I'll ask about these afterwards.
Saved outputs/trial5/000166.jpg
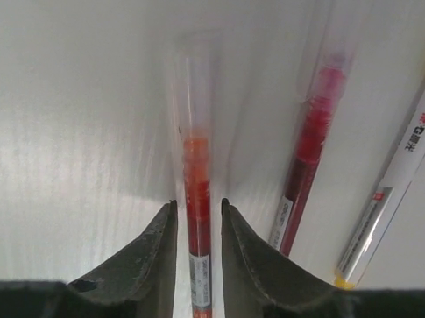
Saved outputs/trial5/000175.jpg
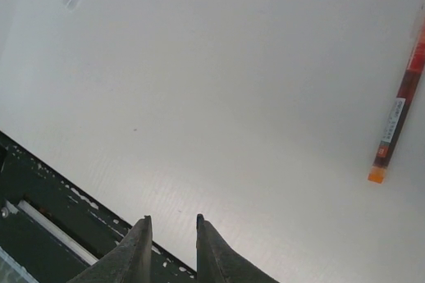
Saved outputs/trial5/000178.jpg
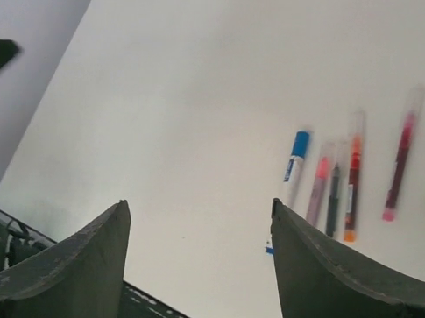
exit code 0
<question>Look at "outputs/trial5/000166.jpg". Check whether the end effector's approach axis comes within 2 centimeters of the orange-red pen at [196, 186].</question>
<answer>yes</answer>
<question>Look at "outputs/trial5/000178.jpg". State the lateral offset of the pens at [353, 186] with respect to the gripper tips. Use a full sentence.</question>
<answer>The horizontal offset in the image from the tool tip to the pens at [353, 186] is 15.6 centimeters right.</answer>
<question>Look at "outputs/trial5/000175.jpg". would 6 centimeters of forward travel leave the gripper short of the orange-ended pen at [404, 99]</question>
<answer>yes</answer>
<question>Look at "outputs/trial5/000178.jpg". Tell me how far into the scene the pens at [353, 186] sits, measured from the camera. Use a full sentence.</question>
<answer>From the lens, the pens at [353, 186] are about 38.8 centimeters away.</answer>
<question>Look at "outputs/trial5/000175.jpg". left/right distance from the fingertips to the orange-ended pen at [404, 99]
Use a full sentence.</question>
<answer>The off-center distance of the orange-ended pen at [404, 99] from the gripper centerline is 15.4 centimeters right.</answer>
